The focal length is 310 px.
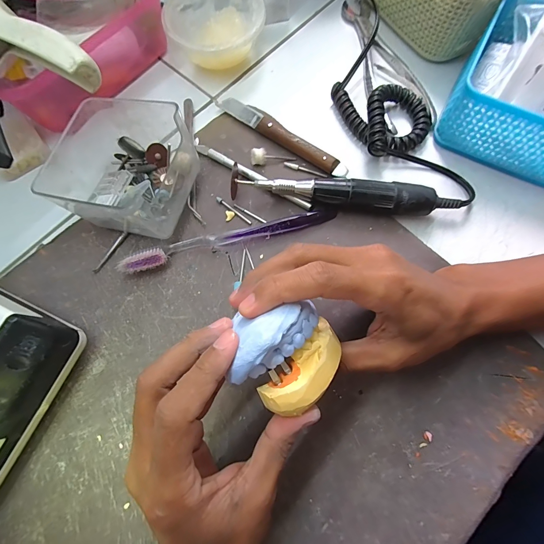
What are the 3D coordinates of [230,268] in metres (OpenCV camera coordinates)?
(-0.036, -0.003, 0.270)

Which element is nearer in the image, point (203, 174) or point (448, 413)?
point (448, 413)

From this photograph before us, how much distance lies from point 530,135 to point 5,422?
440mm

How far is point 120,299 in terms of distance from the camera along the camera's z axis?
0.868 feet

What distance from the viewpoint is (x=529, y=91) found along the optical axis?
0.254 metres

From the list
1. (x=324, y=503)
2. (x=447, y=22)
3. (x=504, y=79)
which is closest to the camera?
(x=324, y=503)

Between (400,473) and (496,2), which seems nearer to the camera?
(400,473)

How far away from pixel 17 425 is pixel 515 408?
355 millimetres

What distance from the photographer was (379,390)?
0.240m

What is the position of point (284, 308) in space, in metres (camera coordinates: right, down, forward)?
(0.006, 0.019, 0.158)

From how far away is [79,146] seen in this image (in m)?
0.265

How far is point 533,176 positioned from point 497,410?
0.212 meters

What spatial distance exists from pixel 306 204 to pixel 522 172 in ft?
0.666

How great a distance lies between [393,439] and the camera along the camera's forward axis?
22.8cm

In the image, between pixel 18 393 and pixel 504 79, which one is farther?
pixel 504 79

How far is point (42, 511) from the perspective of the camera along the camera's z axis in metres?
0.219

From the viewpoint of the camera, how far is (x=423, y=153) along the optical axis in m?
0.304

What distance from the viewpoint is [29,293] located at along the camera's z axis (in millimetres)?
266

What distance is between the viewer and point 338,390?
0.784 ft

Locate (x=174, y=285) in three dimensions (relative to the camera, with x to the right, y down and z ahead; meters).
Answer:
(-0.085, 0.012, 0.267)

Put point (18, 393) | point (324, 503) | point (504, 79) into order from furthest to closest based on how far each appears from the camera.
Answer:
1. point (504, 79)
2. point (324, 503)
3. point (18, 393)

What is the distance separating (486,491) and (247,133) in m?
0.355

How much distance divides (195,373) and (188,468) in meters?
0.043
